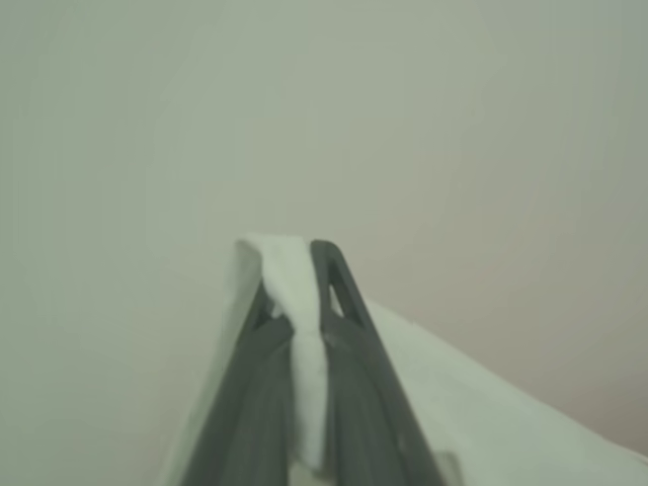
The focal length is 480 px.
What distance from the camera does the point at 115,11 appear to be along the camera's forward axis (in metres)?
0.215

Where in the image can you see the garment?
(524,455)

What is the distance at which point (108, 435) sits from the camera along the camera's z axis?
0.738 feet

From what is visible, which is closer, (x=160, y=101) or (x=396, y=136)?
(x=160, y=101)

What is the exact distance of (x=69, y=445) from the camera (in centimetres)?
21.8

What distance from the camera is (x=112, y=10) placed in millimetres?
215

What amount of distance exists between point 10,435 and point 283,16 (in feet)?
0.797

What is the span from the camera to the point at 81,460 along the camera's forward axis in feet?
0.723

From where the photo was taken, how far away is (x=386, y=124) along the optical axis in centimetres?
26.9

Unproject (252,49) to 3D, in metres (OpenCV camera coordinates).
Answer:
(-0.036, -0.098, 0.239)

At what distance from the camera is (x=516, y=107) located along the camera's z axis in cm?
31.9

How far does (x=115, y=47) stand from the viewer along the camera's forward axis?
0.710 feet

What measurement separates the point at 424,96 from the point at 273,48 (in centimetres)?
9.1

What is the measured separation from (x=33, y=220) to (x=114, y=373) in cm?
8.2

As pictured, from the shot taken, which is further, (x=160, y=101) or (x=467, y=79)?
(x=467, y=79)

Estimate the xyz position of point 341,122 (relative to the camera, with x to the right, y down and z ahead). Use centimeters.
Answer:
(1.0, -6.5, 25.9)

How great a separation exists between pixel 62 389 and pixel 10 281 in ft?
0.185
